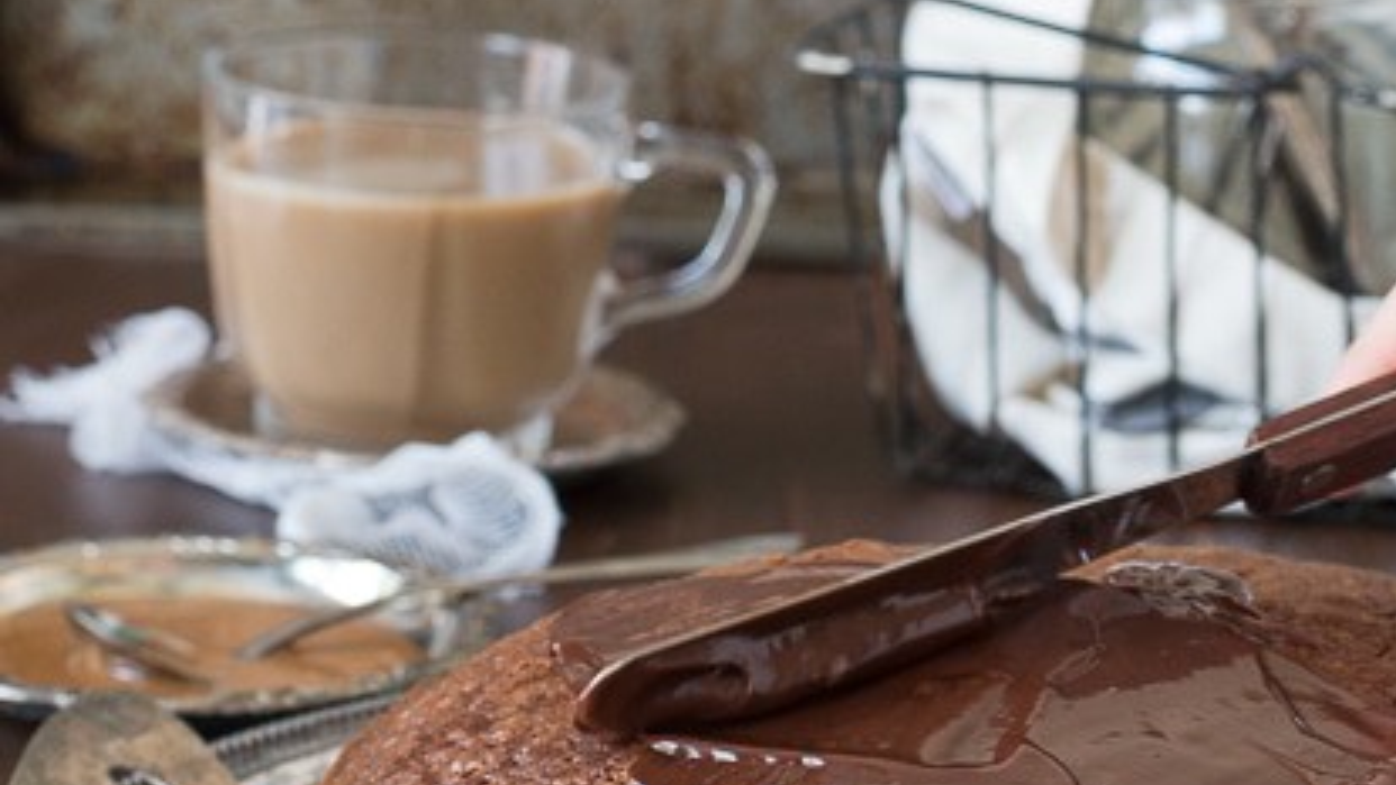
[request] Estimate how far the glass coffee mug located at x=440, y=224 lies from the wire basket located at x=1100, y=149 in the physical scene. Give it in meters.
[reply] 0.152 m
[request] Estimate how far the metal spoon located at x=409, y=594 lies from the small plate located at x=578, y=422 in the physical scene. Give it in meters.
[reply] 0.161 m
[request] How much distance separates the camera from the metal spoon located at x=409, y=594? Give it in meters.
[reply] 1.104 m
[request] Before I go further, how long is the metal spoon located at x=409, y=594? Give it in meters.
[reply] 0.146 m
[request] Please work out how wide the glass coffee mug is. Give it in meters.
[reply] 0.128 m
[request] Tell me how far into the scene the glass coffee mug sits, measured from the camera. Give it in meters.
[reply] 1.208 m
[request] What would a ruler say the small plate located at x=578, y=422 is, lengthwise? Give it in meters.
[reply] 0.126 m
